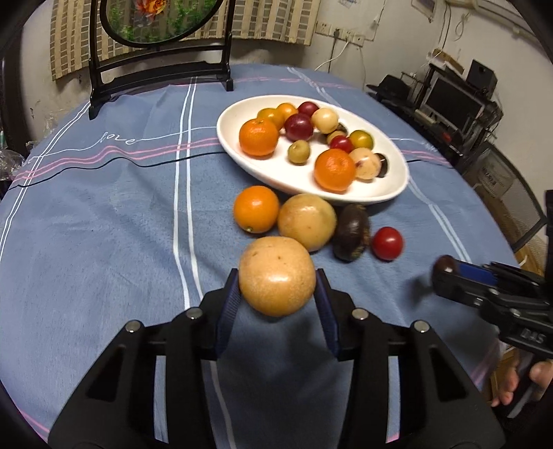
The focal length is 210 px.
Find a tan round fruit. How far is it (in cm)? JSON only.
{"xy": [276, 276], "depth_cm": 10.2}
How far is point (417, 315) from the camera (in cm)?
14.4
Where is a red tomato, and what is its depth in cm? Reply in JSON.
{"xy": [387, 242], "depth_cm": 16.7}
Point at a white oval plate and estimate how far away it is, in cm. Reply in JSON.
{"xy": [276, 179], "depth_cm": 17.4}
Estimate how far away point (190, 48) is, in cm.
34.8
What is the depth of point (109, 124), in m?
0.27
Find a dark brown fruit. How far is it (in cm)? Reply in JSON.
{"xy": [352, 231], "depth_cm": 15.4}
